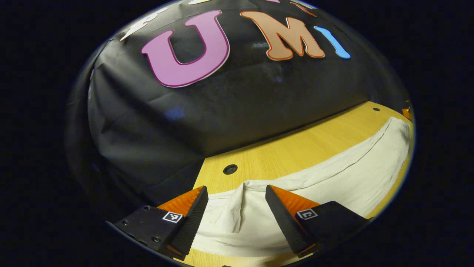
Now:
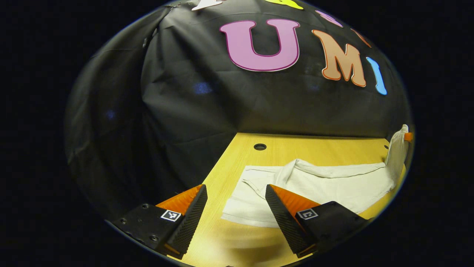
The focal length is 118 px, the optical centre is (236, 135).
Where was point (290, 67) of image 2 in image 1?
[224, 64]
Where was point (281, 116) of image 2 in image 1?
[241, 125]
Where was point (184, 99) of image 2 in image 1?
[134, 141]
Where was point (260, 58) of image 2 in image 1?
[188, 67]
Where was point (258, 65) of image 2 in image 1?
[188, 76]
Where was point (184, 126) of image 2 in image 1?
[148, 169]
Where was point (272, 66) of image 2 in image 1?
[203, 71]
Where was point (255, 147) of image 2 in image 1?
[225, 171]
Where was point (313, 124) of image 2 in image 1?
[283, 119]
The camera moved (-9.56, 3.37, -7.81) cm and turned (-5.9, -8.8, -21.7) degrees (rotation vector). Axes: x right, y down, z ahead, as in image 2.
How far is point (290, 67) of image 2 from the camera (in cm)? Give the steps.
Same point in image 1: (224, 64)
Lens distortion: too large to triangulate
Depth ≈ 34.8 cm
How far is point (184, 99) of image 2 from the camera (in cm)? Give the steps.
Same point in image 1: (134, 141)
Lens distortion: too large to triangulate
Depth ≈ 48.1 cm
